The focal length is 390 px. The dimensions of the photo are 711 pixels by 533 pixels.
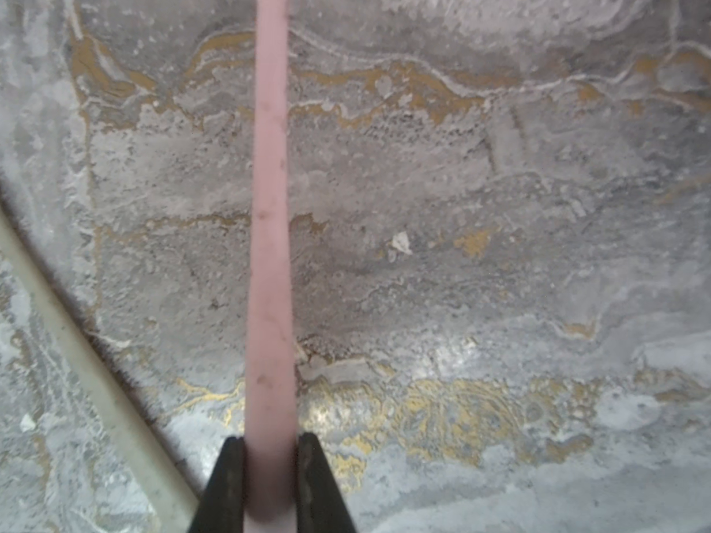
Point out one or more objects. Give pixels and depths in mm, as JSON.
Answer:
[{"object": "marble tabletop", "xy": [520, 257], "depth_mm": 132}, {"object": "pale beige toothbrush", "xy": [69, 333], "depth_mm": 117}]

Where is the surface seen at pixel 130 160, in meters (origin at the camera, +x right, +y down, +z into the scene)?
(-0.074, -0.032, 0.112)

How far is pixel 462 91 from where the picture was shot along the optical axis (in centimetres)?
12.1

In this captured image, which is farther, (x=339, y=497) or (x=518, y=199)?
(x=518, y=199)

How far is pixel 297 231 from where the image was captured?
0.123 meters

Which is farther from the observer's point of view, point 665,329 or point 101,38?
point 665,329

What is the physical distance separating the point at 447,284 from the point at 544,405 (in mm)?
48

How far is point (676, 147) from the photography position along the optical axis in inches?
5.13

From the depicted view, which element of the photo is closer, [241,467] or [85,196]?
[241,467]

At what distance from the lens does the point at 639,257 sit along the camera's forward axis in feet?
0.445

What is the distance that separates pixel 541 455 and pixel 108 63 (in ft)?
0.601

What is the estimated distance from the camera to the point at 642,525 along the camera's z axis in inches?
6.00

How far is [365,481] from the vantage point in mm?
141

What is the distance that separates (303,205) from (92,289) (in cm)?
7.8

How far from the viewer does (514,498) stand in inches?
5.78

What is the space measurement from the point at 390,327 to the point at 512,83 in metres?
0.077

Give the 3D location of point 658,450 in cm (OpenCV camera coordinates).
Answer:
(9.1, 5.3, 14.8)

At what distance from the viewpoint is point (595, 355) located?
14.0 centimetres
